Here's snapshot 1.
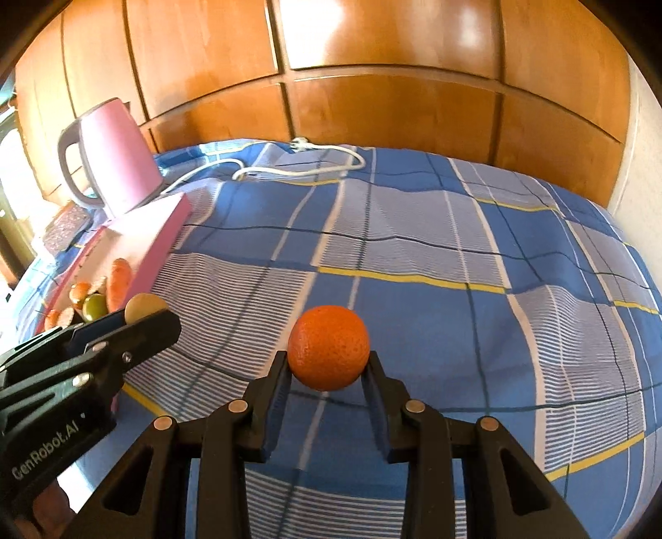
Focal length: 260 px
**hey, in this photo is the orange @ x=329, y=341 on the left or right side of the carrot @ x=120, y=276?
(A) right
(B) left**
(A)

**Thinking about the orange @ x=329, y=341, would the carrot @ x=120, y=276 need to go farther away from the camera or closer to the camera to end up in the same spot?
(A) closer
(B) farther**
(A)

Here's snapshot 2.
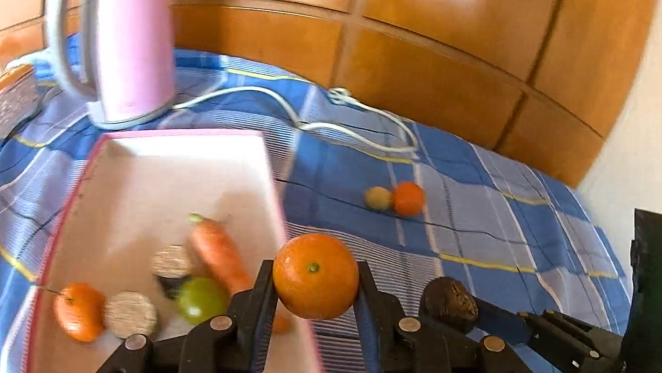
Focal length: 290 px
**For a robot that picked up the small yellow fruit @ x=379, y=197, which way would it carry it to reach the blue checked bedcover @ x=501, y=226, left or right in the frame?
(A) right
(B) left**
(A)

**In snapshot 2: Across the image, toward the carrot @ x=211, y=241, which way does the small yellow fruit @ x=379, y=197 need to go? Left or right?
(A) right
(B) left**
(B)

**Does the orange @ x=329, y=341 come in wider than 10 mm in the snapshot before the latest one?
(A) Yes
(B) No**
(A)

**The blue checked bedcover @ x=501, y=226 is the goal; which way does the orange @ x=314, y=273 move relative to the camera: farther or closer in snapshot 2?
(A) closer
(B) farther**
(B)

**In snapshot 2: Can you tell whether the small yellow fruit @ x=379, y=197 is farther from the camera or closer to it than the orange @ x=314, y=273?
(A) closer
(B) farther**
(B)

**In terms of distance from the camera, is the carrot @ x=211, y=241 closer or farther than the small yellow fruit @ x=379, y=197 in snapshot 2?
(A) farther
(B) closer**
(B)

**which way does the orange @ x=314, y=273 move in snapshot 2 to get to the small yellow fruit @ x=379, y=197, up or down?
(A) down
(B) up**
(B)

